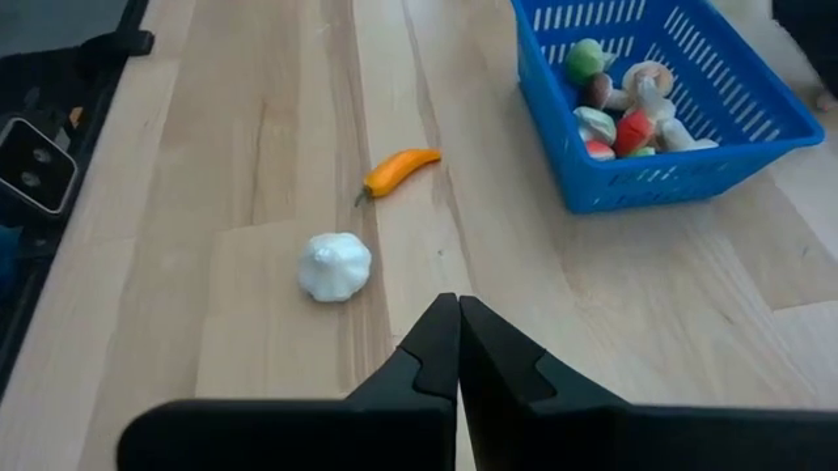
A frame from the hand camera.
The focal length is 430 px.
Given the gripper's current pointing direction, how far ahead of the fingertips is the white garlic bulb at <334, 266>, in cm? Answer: The white garlic bulb at <334, 266>: 8.9 centimetres.
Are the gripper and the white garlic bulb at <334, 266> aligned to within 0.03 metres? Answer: no
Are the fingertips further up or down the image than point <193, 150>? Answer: In the image, the fingertips appear further down.
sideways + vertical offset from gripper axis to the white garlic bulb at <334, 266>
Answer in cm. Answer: You'd move 5.2 centimetres left and 2.7 centimetres down.
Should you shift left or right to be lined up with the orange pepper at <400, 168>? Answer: Left, as far as I can tell.
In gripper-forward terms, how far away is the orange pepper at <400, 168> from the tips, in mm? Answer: 154 millimetres ahead.
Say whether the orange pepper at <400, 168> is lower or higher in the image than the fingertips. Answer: The orange pepper at <400, 168> is higher in the image.
